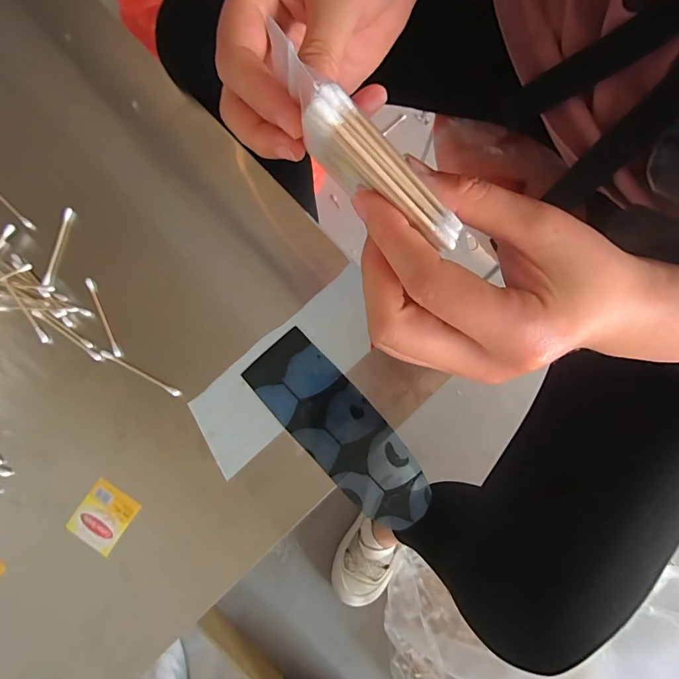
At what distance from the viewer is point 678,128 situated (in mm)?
270

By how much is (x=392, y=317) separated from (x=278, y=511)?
21.4 centimetres

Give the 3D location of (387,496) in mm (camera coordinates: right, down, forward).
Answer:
(37, 122, 308)

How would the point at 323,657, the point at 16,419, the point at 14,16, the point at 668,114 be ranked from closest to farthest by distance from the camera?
1. the point at 668,114
2. the point at 16,419
3. the point at 14,16
4. the point at 323,657

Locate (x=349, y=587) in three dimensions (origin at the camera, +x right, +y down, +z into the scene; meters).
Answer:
(0.017, 0.416, 0.664)

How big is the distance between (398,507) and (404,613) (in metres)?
0.49

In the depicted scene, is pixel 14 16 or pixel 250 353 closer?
pixel 250 353

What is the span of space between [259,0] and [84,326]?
27.2cm

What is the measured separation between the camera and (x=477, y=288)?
0.453 feet

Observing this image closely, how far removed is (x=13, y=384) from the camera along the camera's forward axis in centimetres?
33.5

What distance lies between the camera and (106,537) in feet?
0.97

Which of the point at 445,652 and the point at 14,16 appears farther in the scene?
the point at 445,652

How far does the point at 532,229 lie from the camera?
0.15m

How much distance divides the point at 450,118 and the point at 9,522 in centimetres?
51.5

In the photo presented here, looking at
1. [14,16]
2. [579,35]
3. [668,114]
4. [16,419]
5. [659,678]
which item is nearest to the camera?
[668,114]

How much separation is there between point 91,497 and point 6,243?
0.23 m

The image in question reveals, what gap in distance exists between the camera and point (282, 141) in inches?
6.95

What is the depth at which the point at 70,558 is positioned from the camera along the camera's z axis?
0.29m

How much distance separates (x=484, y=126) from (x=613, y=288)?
293 millimetres

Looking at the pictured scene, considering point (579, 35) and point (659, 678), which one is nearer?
point (579, 35)

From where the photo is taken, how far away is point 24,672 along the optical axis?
0.915 ft

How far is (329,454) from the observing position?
12.22 inches

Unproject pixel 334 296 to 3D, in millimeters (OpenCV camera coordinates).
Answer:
(-4, -36, 329)
